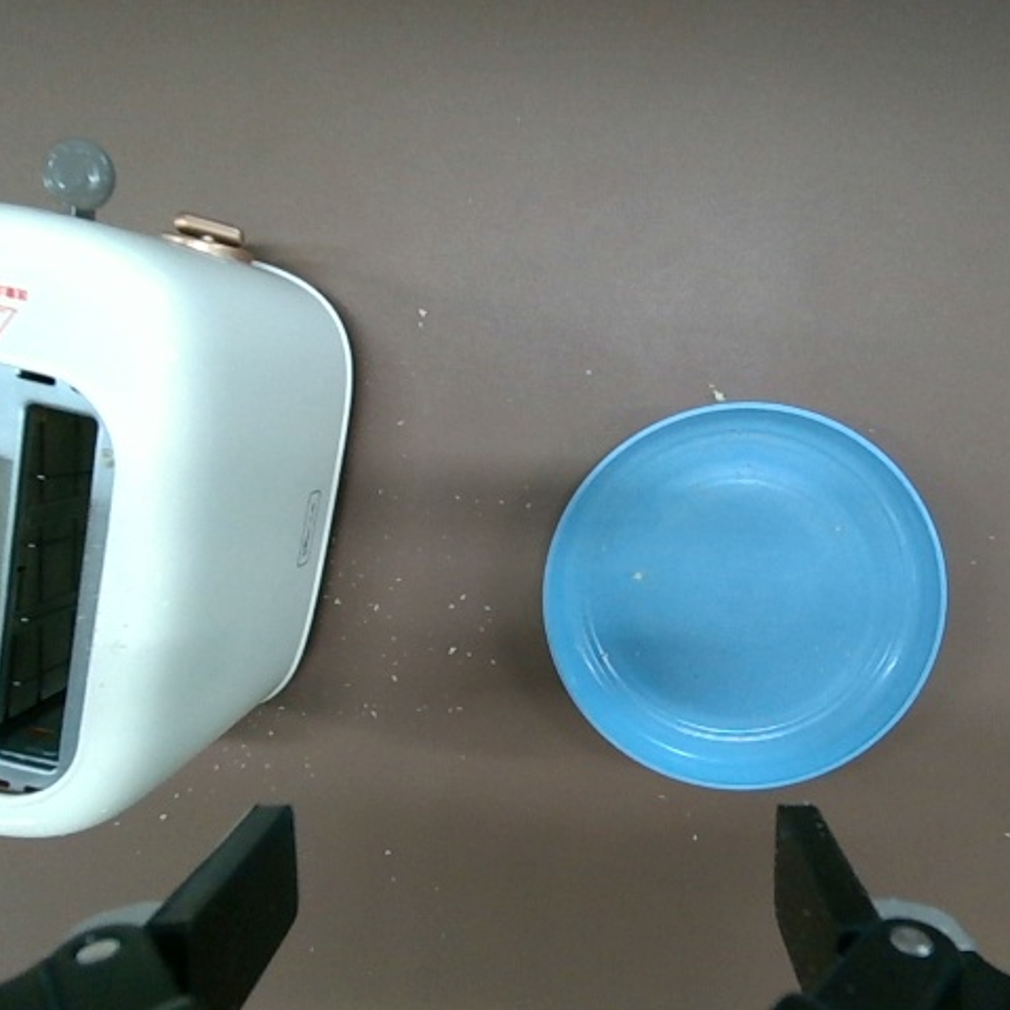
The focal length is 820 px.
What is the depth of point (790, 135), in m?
0.392
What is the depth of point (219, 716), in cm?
34.7
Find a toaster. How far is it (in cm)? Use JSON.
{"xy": [150, 388], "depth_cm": 26.5}
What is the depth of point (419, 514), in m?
0.430
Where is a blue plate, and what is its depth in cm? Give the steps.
Pixel: (748, 579)
Endpoints: (546, 596), (945, 596)
Size in pixels = 945 - 546 = 399 px
Physical size ≈ 19.8 cm
Depth = focal length × physical size / size in pixels = 820 × 19.8 / 399 = 40.7 cm
